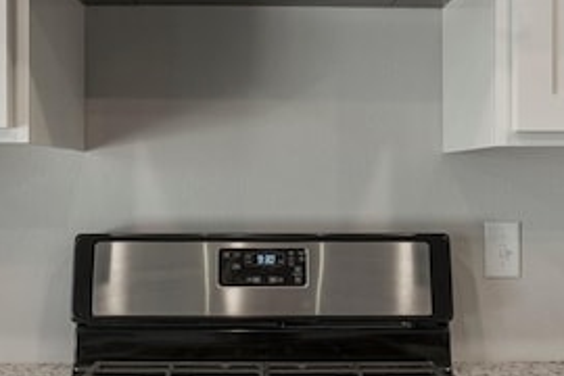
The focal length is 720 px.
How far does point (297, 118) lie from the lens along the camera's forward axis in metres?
1.59

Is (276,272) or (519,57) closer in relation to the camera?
(519,57)

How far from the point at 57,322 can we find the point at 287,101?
71cm

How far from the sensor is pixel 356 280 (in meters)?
1.48

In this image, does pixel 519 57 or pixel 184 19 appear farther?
pixel 184 19

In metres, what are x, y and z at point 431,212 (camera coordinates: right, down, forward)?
(0.33, 0.05, 1.60)

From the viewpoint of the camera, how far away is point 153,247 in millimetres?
1476

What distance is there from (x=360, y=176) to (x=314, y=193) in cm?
11

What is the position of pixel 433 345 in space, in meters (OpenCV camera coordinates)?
(0.31, 0.33, 1.48)

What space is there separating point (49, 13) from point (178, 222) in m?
0.52

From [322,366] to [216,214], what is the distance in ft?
1.32

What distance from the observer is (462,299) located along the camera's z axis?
1590mm

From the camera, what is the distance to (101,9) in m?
1.57

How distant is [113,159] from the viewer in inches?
62.0

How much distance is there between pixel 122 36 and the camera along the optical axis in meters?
1.57

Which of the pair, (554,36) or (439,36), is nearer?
(554,36)

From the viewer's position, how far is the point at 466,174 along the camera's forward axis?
1.59 metres

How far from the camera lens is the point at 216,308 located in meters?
1.46

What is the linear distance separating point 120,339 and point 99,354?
0.17ft

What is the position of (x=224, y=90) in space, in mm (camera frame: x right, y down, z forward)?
(-127, -214, 1578)

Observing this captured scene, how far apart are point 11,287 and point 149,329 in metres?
0.34
